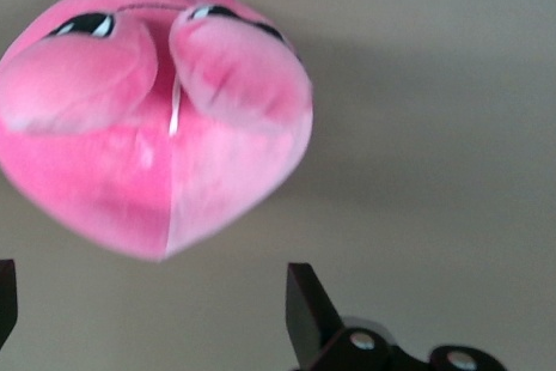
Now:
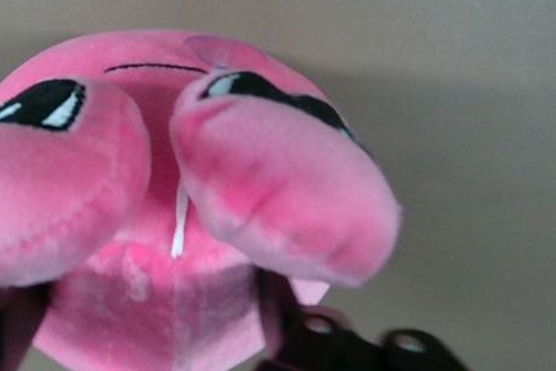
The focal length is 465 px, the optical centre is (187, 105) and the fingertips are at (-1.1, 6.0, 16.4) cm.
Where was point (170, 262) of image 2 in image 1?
[168, 139]
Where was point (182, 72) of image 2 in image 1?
[173, 11]
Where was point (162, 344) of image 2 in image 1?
[164, 197]
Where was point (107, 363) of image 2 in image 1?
[123, 220]
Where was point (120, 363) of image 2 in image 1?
[132, 219]
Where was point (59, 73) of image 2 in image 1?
[82, 12]
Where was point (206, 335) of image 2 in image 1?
[193, 195]
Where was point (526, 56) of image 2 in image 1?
[446, 2]
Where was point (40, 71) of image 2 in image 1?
[66, 11]
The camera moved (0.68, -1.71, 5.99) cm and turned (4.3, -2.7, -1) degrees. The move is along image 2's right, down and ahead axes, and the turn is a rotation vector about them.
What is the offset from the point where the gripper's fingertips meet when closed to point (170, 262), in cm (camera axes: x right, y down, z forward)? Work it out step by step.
Same point in image 1: (168, 139)
Lens distortion: small
Without the rotation = (168, 139) rotated by (-4.3, 2.7, 1) degrees = (189, 174)
Parallax in y = 174 - 262 = -88 px
Pixels from centre = 174 - 105 = 69 px
Depth = (focal length * move down - pixels from centre * move ahead) / parallax = (465 * (-1.71) - 69 * 5.99) / (-88) = (-795.15 - 413.31) / (-88) = -1208.46 / (-88) = 13.7 cm
Right of the camera = (x - centre x) * depth / focal length = (170 - 187) * 13.7 / 465 = -0.5 cm
Down from the camera = (y - centre y) * depth / focal length = (262 - 105) * 13.7 / 465 = 4.6 cm
Offset = (right, down, depth) - fingertips = (-0.5, 4.6, 13.7) - (-1.1, 6.0, 16.4) = (0.6, -1.4, -2.7) cm
Between the fingers? maybe
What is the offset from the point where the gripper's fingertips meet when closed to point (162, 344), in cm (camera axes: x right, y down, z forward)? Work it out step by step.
Same point in image 1: (164, 197)
Lens distortion: small
Without the rotation = (164, 197) rotated by (-4.3, 2.7, 1) degrees = (184, 234)
Parallax in y = 234 - 344 = -110 px
Pixels from centre = 234 - 105 = 129 px
Depth = (focal length * move down - pixels from centre * move ahead) / parallax = (465 * (-1.71) - 129 * 5.99) / (-110) = (-795.15 - 772.71) / (-110) = -1567.86 / (-110) = 14.3 cm
Right of the camera = (x - centre x) * depth / focal length = (162 - 187) * 14.3 / 465 = -0.8 cm
Down from the camera = (y - centre y) * depth / focal length = (344 - 105) * 14.3 / 465 = 7.3 cm
Offset = (right, down, depth) - fingertips = (-0.8, 7.3, 14.3) - (-1.1, 6.0, 16.4) = (0.3, 1.3, -2.1) cm
Between the fingers? maybe
